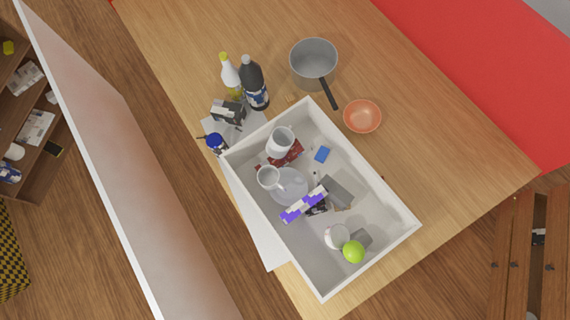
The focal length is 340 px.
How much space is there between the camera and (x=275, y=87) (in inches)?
58.03

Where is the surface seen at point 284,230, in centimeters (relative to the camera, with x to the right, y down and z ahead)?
(-0.4, 26.3, 125.7)

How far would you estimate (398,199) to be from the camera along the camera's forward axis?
1.092 m

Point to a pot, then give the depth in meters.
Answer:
[314, 65], 1.490 meters

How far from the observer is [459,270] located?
5.780 ft

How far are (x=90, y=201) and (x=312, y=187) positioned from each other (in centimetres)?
152.6

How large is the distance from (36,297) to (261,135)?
171.7cm

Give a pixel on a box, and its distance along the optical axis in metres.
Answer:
(322,154), 1.320 metres

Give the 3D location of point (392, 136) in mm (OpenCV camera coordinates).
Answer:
(431, -96, 1349)

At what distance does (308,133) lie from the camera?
54.36 inches

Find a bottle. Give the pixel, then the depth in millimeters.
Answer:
(232, 80), 1277 millimeters

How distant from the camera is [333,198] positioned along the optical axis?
1201mm

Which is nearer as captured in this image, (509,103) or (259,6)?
(509,103)

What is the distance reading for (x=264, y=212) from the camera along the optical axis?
4.219ft

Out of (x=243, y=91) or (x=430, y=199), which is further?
(x=243, y=91)

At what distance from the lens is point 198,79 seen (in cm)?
152.3

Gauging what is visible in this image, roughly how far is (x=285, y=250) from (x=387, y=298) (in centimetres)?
96.3

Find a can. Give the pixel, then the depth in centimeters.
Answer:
(336,236), 110.4 centimeters

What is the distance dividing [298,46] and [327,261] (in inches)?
34.71

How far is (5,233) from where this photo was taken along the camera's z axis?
1976mm
